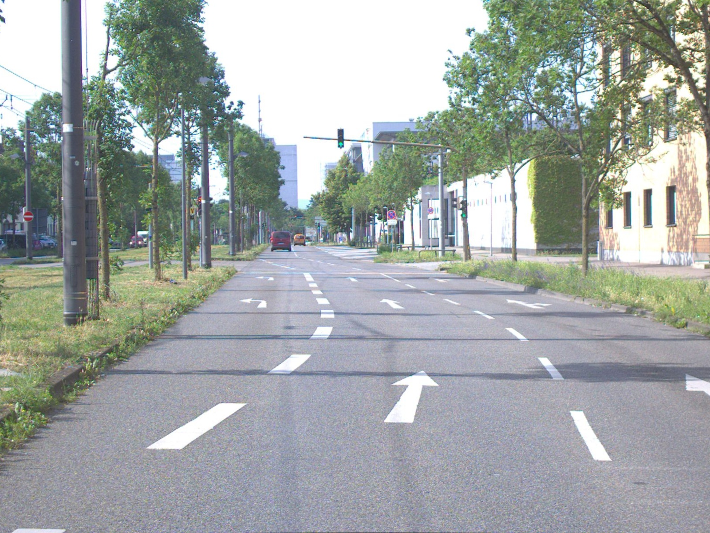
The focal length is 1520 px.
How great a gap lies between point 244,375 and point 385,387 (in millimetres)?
2070

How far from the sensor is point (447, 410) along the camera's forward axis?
45.5 feet

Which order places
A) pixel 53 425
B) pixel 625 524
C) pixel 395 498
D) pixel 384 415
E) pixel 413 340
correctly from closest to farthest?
pixel 625 524 → pixel 395 498 → pixel 53 425 → pixel 384 415 → pixel 413 340

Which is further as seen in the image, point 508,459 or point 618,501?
point 508,459

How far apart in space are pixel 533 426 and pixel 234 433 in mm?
2526

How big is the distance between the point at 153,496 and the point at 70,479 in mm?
766

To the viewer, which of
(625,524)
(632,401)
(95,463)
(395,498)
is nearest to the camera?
(625,524)

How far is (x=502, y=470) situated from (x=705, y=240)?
46.8 m

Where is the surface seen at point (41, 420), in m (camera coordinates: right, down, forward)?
(-2.46, 1.19, 11.92)

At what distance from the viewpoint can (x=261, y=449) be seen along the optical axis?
11.1 metres

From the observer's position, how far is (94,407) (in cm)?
1381

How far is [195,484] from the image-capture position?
963 centimetres

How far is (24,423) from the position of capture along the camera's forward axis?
1174 cm

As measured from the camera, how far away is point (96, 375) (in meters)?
15.9

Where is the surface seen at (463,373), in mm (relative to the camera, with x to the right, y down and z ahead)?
(1268, 1239, 17789)

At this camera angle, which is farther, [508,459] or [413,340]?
[413,340]

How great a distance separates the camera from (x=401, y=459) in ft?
35.2

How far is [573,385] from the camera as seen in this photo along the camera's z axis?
16.4 metres

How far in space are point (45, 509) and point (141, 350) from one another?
11.0 m

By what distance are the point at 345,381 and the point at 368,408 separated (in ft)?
7.97

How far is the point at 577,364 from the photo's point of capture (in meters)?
19.2

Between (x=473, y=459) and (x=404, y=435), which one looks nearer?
(x=473, y=459)

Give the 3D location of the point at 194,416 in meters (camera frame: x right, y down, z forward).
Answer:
(-1.38, 1.28, 13.10)
